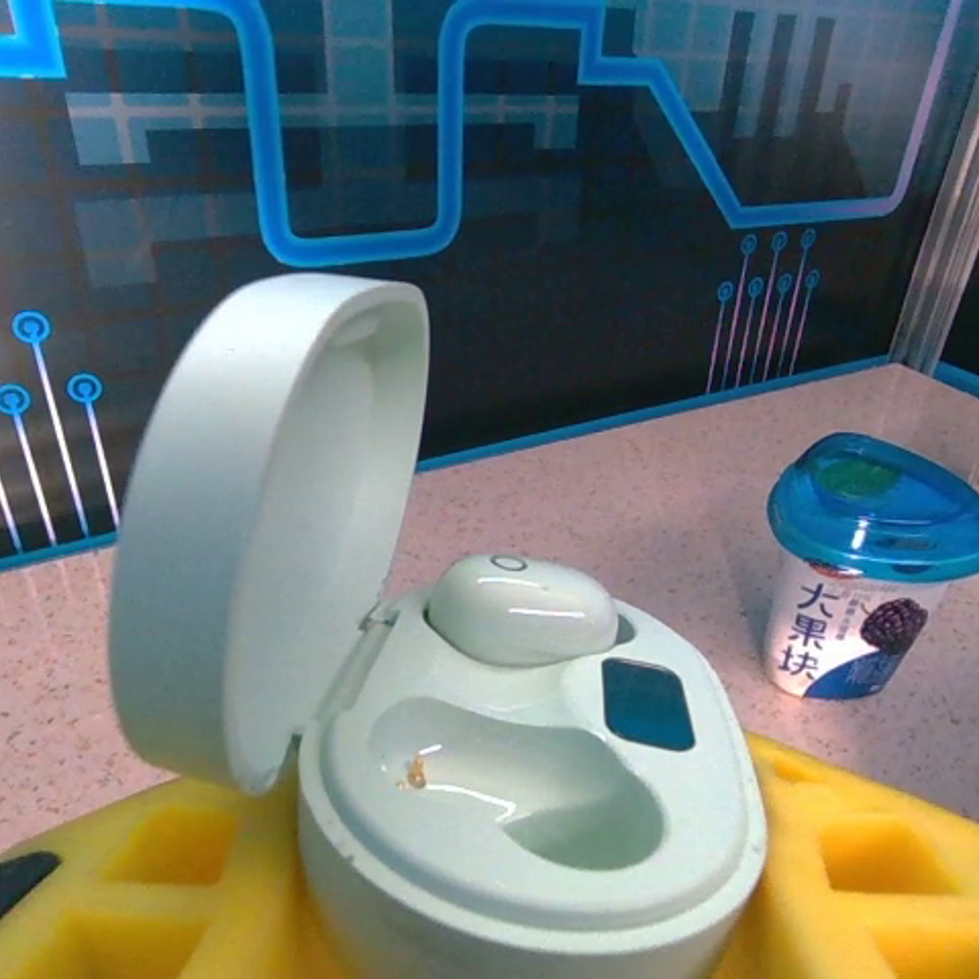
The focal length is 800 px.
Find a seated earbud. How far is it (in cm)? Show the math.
Location: (521, 608)
Edge pixels: (427, 611), (616, 611)
Apparent size = 616 - 427 = 189 px
True size ≈ 2.0 cm
Distance = focal length * true size / apparent size = 800 * 2.0 / 189 = 8.5 cm
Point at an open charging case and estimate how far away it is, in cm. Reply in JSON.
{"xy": [541, 816], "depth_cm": 6.6}
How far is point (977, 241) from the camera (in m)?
0.772
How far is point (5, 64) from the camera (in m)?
0.370
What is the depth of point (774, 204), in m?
0.669
